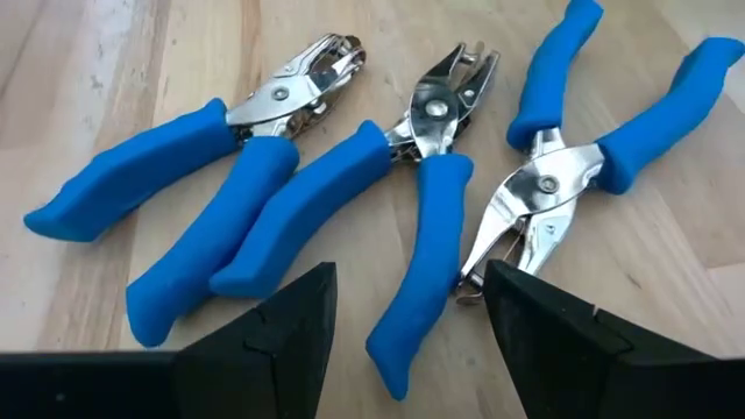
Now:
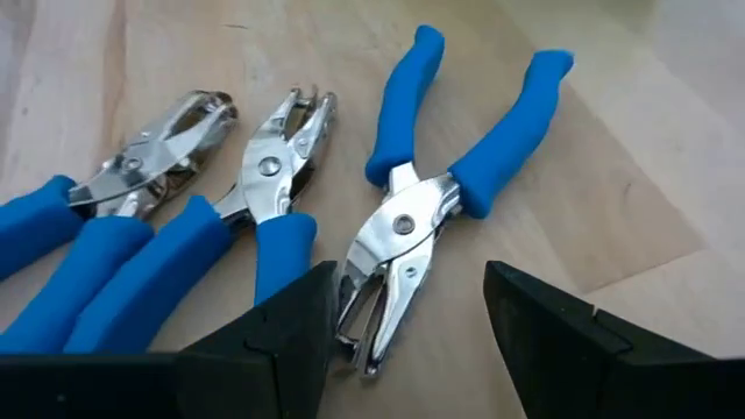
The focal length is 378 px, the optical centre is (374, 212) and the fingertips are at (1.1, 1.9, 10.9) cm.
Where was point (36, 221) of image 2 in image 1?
[196, 133]
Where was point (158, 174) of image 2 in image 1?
[302, 105]
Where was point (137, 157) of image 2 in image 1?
[284, 88]
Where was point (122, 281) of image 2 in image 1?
[291, 193]
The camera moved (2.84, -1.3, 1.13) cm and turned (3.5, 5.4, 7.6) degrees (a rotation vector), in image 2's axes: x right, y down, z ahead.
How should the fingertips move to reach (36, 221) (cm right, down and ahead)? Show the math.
In image 1: (196, 133)
Lens distortion: small
With the camera's turn undone = (196, 133) rotated by (-3.5, -5.4, -7.6) degrees = (144, 181)
Parallax in x = 144 - 36 = 108 px
Pixels from centre = 144 - 374 = -230 px
Depth = (focal length * move right - pixels from centre * move ahead) / parallax = (378 * 2.84 - (-230) * 1.13) / 108 = (1073.52 - (-259.9)) / 108 = 1333.42 / 108 = 12.3 cm
Right of the camera = (x - centre x) * depth / focal length = (36 - 374) * 12.3 / 378 = -11.0 cm
Down from the camera = (y - centre y) * depth / focal length = (221 - 212) * 12.3 / 378 = 0.3 cm
From the fingertips = (right, down, depth) - fingertips = (-11.0, 0.3, 12.3) - (1.1, 1.9, 10.9) = (-12.1, -1.6, 1.4) cm
Between the fingers? no
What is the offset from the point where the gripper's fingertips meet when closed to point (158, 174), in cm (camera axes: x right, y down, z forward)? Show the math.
In image 1: (302, 105)
Lens distortion: small
With the camera's turn undone = (302, 105) rotated by (-3.5, -5.4, -7.6) degrees = (253, 140)
Parallax in x = 253 - 158 = 95 px
Pixels from centre = 253 - 374 = -121 px
Depth = (focal length * move right - pixels from centre * move ahead) / parallax = (378 * 2.84 - (-121) * 1.13) / 95 = (1073.52 - (-136.73)) / 95 = 1210.25 / 95 = 12.7 cm
Right of the camera = (x - centre x) * depth / focal length = (158 - 374) * 12.7 / 378 = -7.3 cm
Down from the camera = (y - centre y) * depth / focal length = (174 - 212) * 12.7 / 378 = -1.3 cm
From the fingertips = (right, down, depth) - fingertips = (-7.3, -1.3, 12.7) - (1.1, 1.9, 10.9) = (-8.4, -3.2, 1.8) cm
Between the fingers? no
